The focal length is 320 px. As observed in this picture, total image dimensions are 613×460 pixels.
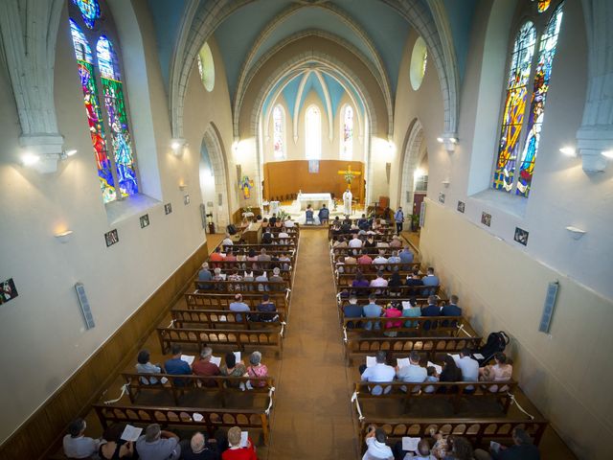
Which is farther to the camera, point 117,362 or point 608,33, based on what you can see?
point 117,362

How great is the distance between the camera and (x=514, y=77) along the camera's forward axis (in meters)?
7.05

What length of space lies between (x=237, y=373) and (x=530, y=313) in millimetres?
5106

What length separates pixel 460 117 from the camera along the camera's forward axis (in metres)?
8.59

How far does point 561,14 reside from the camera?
220 inches

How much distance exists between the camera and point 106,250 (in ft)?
20.7

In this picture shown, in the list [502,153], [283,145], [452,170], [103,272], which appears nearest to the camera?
[103,272]

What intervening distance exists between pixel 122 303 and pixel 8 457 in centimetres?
296

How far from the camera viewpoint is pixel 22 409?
436cm

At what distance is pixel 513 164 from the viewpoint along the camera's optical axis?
23.4 ft

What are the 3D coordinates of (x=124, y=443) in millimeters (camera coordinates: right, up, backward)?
(-2367, -2764, -4152)

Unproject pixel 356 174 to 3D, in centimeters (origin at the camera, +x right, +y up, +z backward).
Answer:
(358, 392, -2281)

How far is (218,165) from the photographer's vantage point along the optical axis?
49.2 feet

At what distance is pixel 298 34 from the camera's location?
15961 millimetres

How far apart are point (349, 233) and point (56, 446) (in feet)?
33.9

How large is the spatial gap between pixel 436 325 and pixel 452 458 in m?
3.75

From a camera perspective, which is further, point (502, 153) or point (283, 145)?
point (283, 145)

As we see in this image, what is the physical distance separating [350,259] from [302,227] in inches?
279

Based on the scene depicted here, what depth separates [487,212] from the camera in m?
7.21

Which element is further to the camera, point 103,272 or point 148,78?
point 148,78

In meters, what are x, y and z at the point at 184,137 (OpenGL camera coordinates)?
(-3.77, 2.86, -9.89)

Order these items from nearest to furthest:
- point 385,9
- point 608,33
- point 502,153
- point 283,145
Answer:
1. point 608,33
2. point 502,153
3. point 385,9
4. point 283,145

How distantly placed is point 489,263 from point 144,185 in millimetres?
8640
